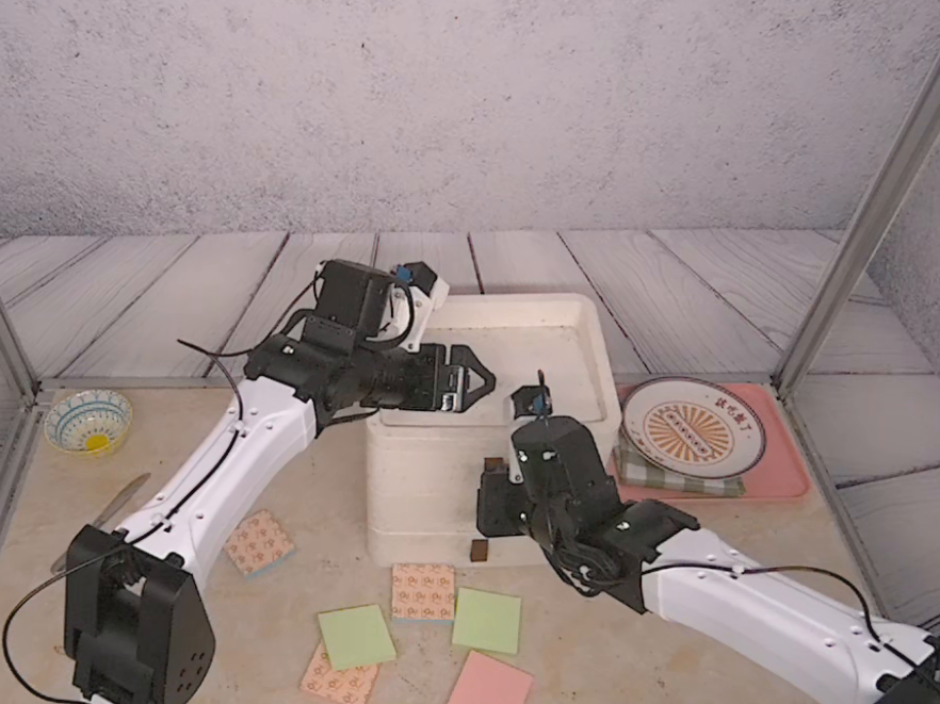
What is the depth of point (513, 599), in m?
0.988
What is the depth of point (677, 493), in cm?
109.4
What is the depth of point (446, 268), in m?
1.127
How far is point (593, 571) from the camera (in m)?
0.624
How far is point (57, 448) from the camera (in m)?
1.111
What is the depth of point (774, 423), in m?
1.176
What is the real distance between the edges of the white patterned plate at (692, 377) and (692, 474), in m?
0.161
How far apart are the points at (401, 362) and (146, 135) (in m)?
0.473
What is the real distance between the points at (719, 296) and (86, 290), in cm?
91.3
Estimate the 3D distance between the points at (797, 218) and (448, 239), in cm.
46.3
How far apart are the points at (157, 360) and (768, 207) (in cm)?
89.8
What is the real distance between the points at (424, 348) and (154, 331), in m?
0.564
